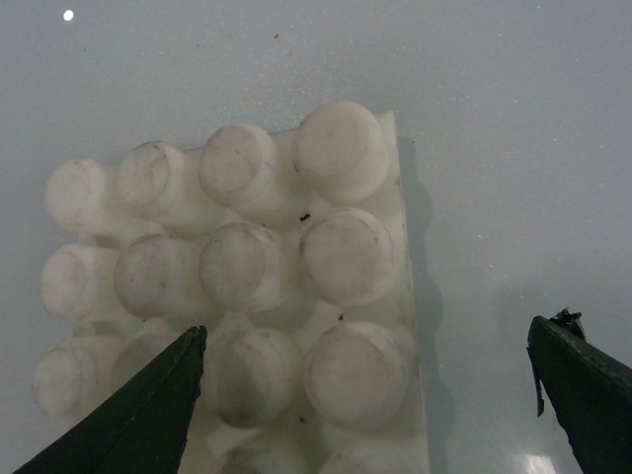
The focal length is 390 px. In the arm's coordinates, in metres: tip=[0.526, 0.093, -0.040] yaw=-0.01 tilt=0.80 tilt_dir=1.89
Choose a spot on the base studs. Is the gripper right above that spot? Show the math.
Base studs: at (238, 268)
Going straight down, the gripper lands at: (347, 330)
Offset right in the picture ≈ -0.031 m
Offset up in the picture ≈ 0.017 m
Picture right, in the arm's axes = (cos(yaw), sin(yaw)) = (cos(-0.01), sin(-0.01)) = (1.000, -0.010)
Picture up, in the arm's axes = (-sin(yaw), cos(yaw)) = (0.010, 1.000)
Move = offset right * picture right + offset up * picture up = -0.031 * (1.000, -0.010) + 0.017 * (0.010, 1.000) = (-0.031, 0.017) m
Goal = tip + move = (0.526, 0.093) + (-0.031, 0.017) = (0.495, 0.110) m
Distance to move = sqrt((-0.031)^2 + 0.017^2) = 0.035 m
Lined up (within 0.02 m)? 0.035 >= 0.02, so no
